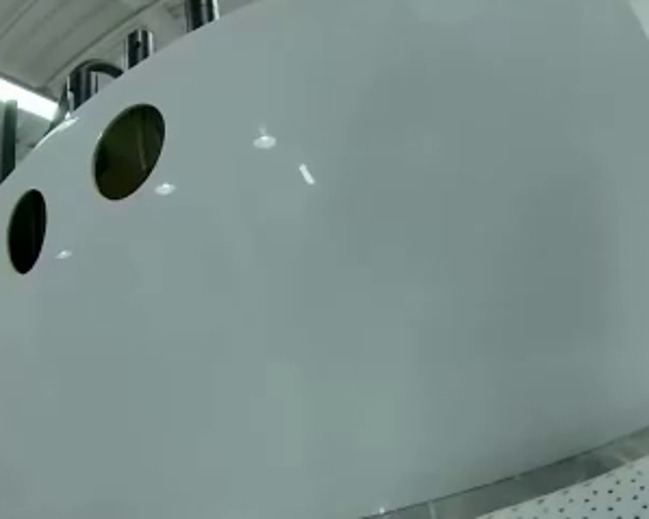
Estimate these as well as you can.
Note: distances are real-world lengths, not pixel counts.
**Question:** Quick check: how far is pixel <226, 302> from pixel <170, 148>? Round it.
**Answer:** 17 centimetres

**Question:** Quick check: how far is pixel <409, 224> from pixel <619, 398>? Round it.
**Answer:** 27 centimetres

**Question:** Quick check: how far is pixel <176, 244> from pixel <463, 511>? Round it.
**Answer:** 38 centimetres

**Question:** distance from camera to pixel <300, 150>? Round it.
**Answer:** 32 centimetres

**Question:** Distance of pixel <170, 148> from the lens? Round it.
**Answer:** 36 centimetres

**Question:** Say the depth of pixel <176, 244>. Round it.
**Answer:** 34 centimetres

